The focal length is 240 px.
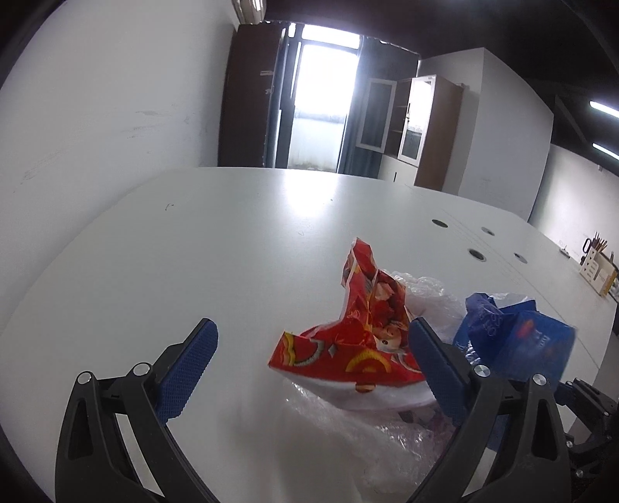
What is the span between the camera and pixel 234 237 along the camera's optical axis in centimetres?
44.6

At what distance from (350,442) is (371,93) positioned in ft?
10.967

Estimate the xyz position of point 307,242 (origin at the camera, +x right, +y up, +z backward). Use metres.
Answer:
(-0.010, 0.025, -0.463)

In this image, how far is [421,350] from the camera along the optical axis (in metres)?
0.096

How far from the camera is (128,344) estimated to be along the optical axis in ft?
0.671

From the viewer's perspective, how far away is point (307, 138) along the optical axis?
307.8 cm

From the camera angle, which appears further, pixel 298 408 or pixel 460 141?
pixel 460 141

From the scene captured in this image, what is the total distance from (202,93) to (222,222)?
135.1cm

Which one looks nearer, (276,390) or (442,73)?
(276,390)

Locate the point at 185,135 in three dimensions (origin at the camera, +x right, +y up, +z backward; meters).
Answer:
(-0.746, 0.706, -1.118)

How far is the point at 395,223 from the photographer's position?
624 millimetres

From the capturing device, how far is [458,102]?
1.759 meters

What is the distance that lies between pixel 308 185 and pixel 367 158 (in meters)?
2.577

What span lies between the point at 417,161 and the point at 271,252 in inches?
90.15

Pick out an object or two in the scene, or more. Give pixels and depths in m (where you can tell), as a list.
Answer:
- desk organiser (597,267)
- red snack bag (360,340): 0.138 m
- white table (194,251): 0.384 m

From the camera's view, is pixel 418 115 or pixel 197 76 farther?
pixel 418 115

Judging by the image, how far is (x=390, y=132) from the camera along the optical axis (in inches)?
102.21

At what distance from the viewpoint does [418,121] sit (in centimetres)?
204.8
